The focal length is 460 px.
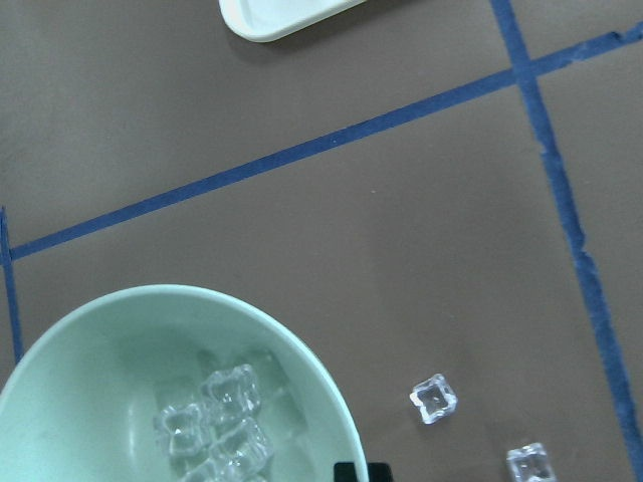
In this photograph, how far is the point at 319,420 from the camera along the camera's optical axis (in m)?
0.184

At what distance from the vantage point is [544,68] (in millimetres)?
259

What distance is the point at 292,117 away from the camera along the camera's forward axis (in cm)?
30.6

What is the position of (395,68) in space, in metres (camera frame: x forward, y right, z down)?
(0.287, 0.045, -0.105)

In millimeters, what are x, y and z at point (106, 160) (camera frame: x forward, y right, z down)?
(353, -164, -60)

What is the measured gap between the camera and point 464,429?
25.9cm

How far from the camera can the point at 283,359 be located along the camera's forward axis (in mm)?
190

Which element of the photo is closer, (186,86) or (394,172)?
(394,172)

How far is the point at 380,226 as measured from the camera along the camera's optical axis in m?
0.283

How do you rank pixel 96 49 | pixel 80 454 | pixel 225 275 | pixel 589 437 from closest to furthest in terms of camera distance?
pixel 80 454, pixel 589 437, pixel 225 275, pixel 96 49

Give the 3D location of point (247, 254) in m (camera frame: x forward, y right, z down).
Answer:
(0.310, -0.050, 0.010)

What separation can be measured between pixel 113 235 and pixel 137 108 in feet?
0.316

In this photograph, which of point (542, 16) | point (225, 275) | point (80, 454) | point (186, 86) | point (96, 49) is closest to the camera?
point (80, 454)

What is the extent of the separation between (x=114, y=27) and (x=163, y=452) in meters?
0.320

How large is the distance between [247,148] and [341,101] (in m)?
0.070

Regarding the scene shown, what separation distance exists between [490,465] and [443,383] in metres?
0.049

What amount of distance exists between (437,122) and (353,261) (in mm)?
98

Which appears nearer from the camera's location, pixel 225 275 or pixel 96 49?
pixel 225 275

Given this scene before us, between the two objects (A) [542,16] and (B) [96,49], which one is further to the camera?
(B) [96,49]

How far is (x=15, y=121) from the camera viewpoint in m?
0.387

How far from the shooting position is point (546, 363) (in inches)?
9.77

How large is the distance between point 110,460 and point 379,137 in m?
0.218

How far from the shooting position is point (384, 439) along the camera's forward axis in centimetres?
27.2
